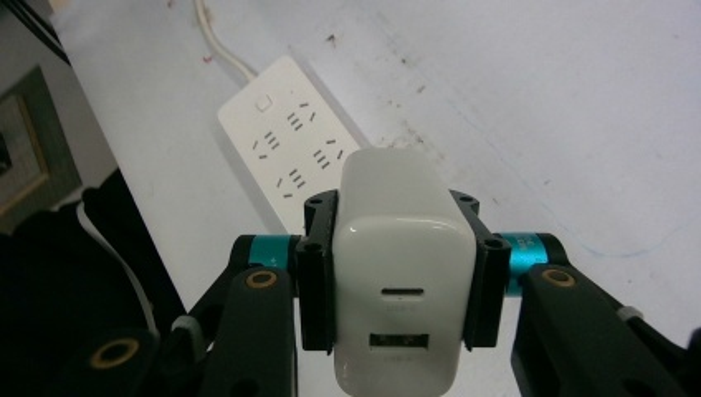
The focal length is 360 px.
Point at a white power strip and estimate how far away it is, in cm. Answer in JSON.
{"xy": [293, 141], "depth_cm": 29.7}
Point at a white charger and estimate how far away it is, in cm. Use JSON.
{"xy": [405, 245], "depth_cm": 7.3}
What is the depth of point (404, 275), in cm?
7.6
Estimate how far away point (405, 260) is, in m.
0.074
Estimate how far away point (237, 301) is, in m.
0.064
